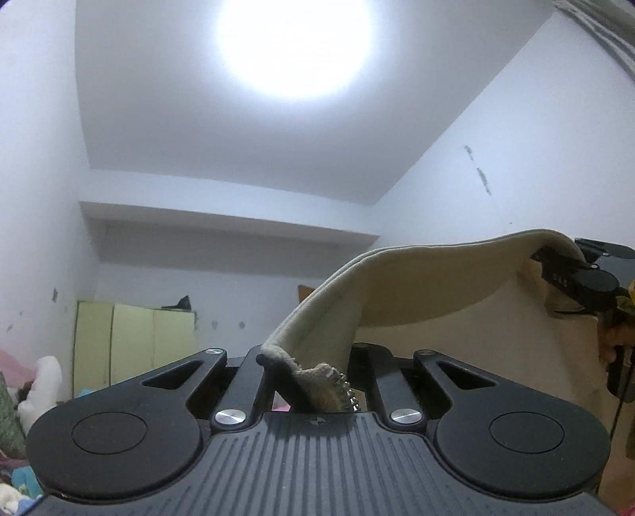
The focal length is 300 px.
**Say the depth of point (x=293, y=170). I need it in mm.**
The depth is 2336mm.

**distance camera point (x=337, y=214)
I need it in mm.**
Its depth is about 2641mm.

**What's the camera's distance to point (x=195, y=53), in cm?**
Roughly 130.7cm from the viewpoint.

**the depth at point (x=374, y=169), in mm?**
I'd say 2397mm.

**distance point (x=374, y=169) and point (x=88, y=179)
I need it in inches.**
About 95.9in, straight-line.

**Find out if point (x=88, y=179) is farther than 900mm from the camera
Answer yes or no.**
yes

